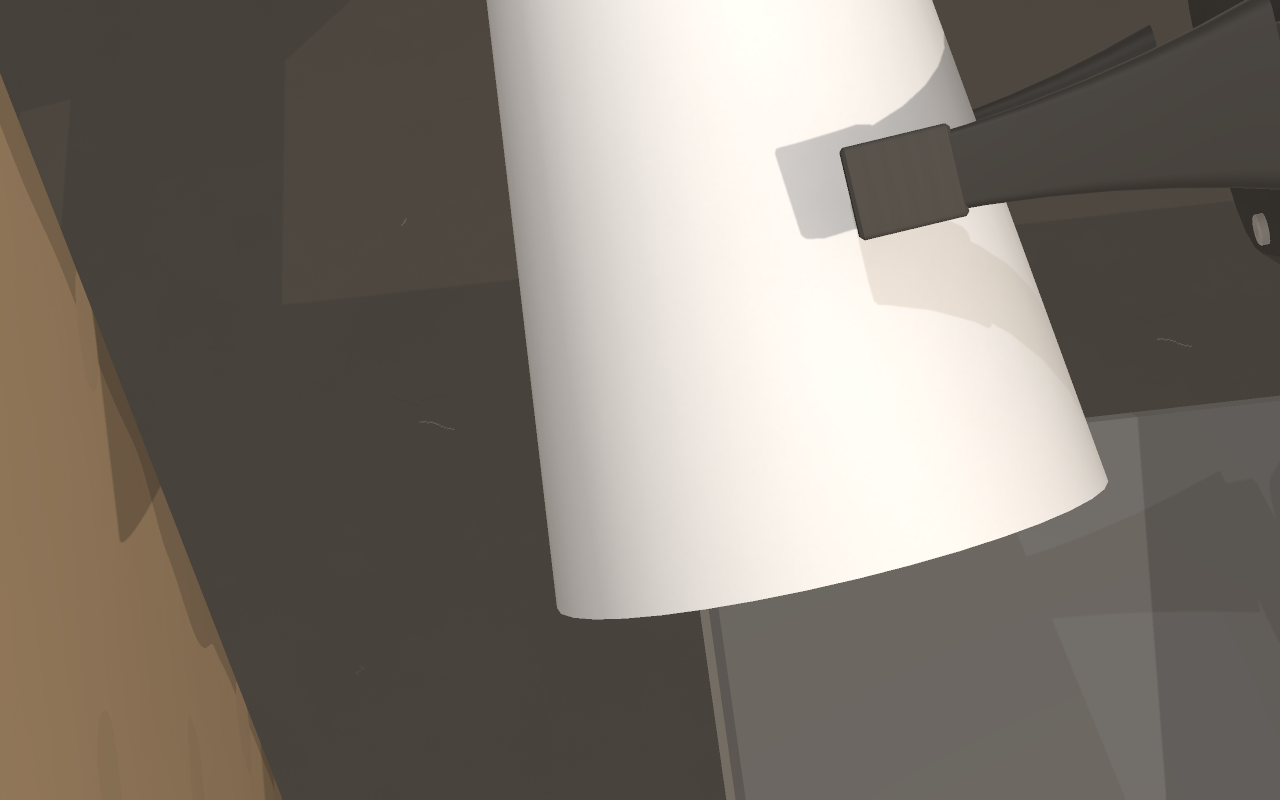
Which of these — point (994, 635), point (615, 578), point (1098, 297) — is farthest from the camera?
point (1098, 297)

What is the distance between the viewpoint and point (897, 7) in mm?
426

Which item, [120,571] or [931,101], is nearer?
[931,101]

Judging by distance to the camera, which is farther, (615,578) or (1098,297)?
(1098,297)

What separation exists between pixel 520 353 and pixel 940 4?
28.3 cm

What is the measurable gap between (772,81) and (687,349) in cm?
3.9

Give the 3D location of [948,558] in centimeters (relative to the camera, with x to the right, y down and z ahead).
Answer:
(6.7, 3.4, 64.4)

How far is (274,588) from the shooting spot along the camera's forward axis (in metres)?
1.374

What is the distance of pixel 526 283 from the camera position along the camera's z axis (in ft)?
1.443

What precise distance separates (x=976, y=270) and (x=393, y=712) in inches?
37.59

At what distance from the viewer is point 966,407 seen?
0.417 metres

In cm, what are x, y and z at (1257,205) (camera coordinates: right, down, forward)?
(9.7, -3.1, 46.7)

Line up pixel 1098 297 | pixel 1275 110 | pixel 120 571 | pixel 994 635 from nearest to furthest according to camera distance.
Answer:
1. pixel 1275 110
2. pixel 120 571
3. pixel 994 635
4. pixel 1098 297

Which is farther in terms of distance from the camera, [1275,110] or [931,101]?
[931,101]

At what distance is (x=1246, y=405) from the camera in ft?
2.161

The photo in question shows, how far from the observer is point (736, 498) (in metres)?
0.413

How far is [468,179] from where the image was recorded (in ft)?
4.773

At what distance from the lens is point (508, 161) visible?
1.447 ft

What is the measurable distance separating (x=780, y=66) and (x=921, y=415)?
52 mm

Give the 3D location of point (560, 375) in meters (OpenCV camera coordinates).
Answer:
(-0.012, -0.004, 0.431)

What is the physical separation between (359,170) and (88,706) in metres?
0.970

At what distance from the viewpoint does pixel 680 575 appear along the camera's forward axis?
1.370 ft

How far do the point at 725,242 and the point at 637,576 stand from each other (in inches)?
1.95
